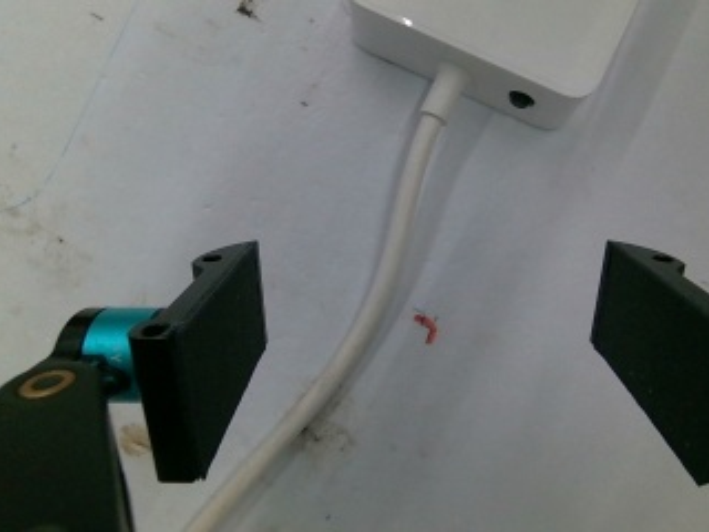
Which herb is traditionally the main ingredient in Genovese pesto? Basil
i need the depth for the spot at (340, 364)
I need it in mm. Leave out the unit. 172
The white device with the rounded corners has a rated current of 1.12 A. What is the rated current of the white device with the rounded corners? Its rated current is 1.12 A.
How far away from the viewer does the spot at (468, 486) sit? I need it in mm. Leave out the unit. 168
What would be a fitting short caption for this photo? White cable between gripper jaws
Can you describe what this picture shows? Two black gripper jaws are open over a scuffed white surface, with a white cable running between them from a white device with rounded corners.
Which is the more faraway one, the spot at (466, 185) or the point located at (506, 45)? spot at (466, 185)
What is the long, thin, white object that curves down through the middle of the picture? It is a cable.
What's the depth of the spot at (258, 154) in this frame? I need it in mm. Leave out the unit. 181
